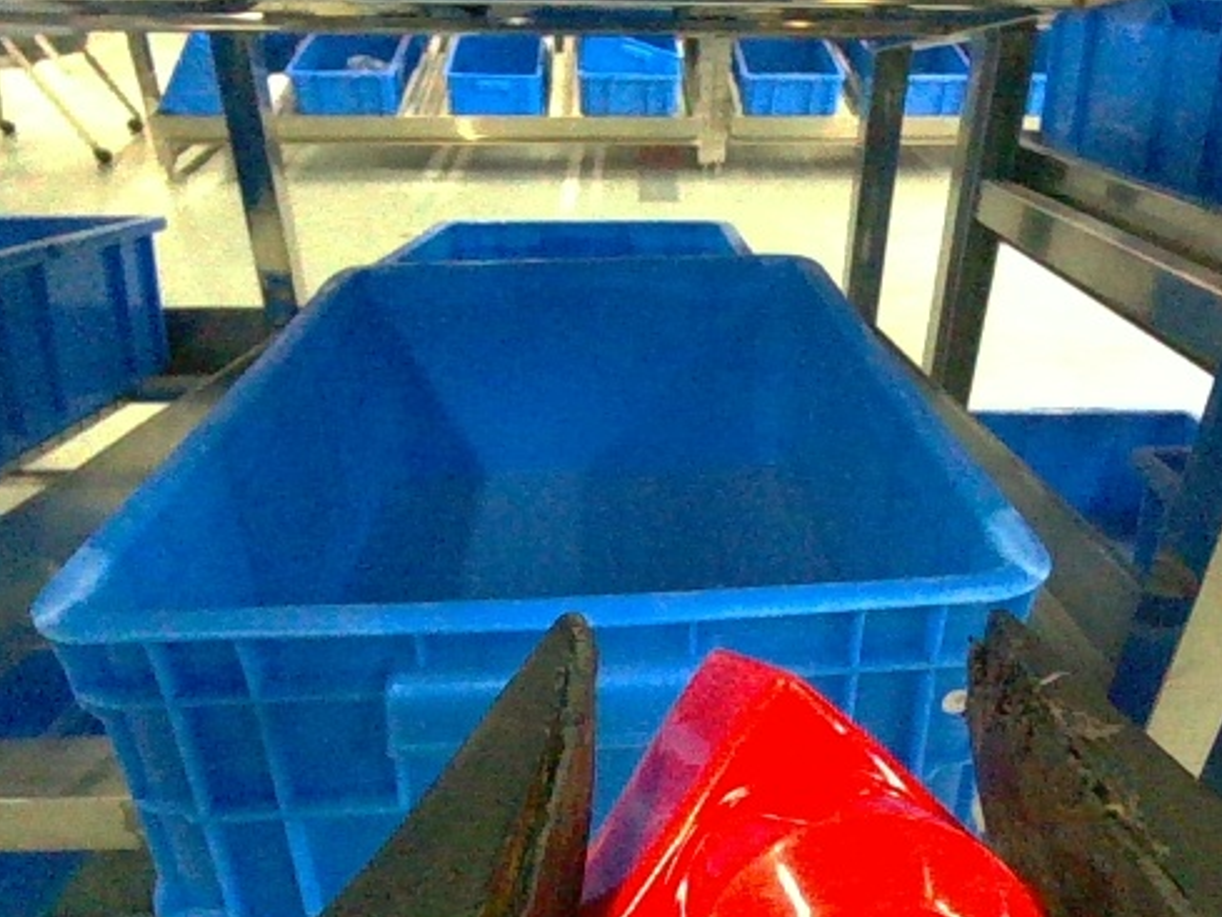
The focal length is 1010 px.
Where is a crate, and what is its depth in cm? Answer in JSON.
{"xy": [251, 668], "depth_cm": 30.1}
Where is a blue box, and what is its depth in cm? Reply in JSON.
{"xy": [468, 238], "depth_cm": 107.4}
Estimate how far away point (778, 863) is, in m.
0.067
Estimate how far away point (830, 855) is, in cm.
6.8
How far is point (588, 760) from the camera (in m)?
0.091
